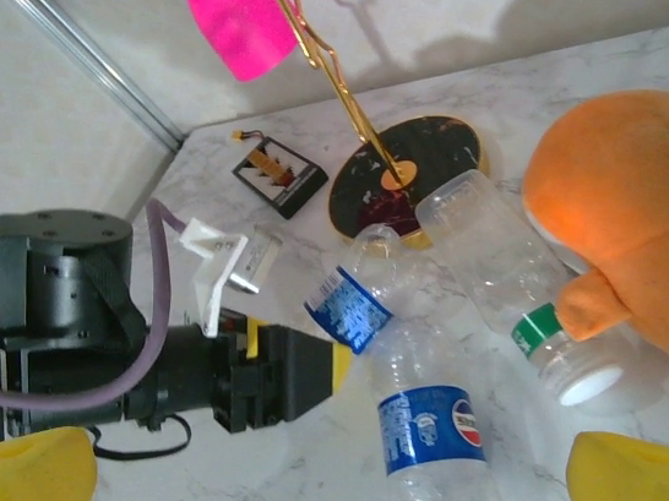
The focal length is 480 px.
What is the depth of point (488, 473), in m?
0.258
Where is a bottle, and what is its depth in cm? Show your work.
Position in the image: (506, 268)
Edges: (438, 190), (606, 390)
Size in the image = sqrt((606 - 438)^2 + (390 - 190)^2) = 261 px
Physical size: about 16.4 cm
Depth = focal length * physical size / size in the image = 480 * 16.4 / 261 = 30.2 cm
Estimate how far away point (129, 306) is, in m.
0.252
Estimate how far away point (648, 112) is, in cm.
25.9
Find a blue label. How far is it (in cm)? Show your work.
Position in the image: (428, 424)
Edges: (382, 434), (474, 420)
Size in the image = sqrt((474 - 382)^2 + (434 - 420)^2) = 93 px
Physical size: about 5.2 cm
Depth = focal length * physical size / size in the image = 480 * 5.2 / 93 = 26.8 cm
